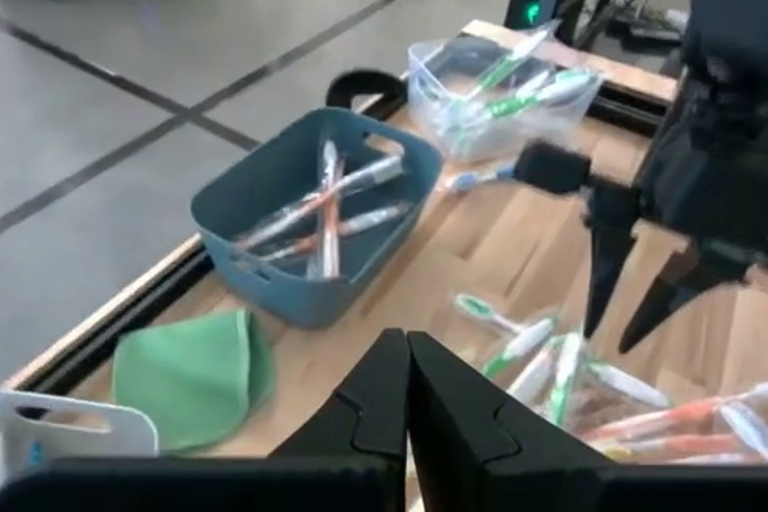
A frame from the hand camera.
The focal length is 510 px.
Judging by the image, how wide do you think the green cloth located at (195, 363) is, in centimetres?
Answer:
Approximately 11 centimetres
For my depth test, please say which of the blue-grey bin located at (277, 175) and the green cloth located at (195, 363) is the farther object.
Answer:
The blue-grey bin
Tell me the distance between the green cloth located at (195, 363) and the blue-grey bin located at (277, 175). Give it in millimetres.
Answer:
Approximately 194 millimetres
